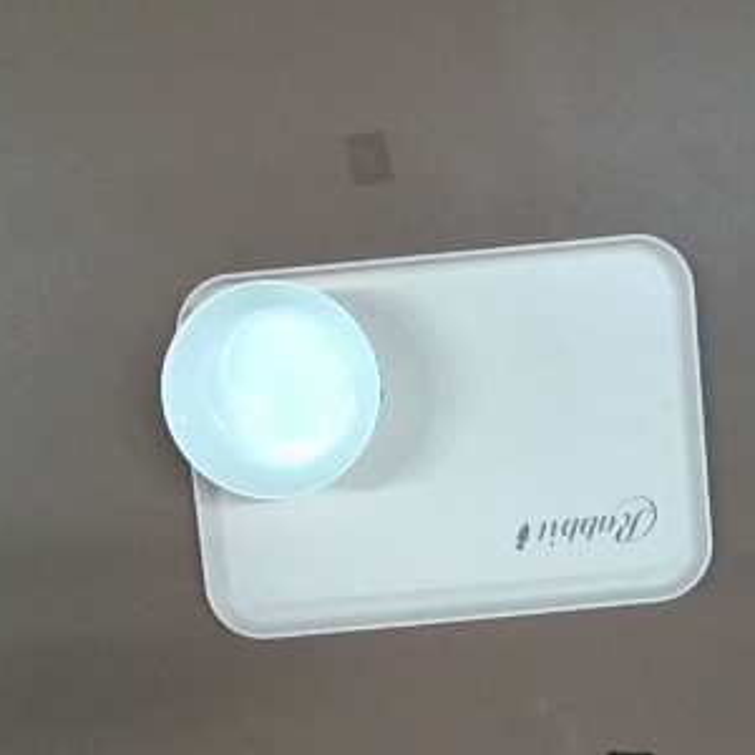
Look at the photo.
the bowl aperture needed (inches) ... 4.7
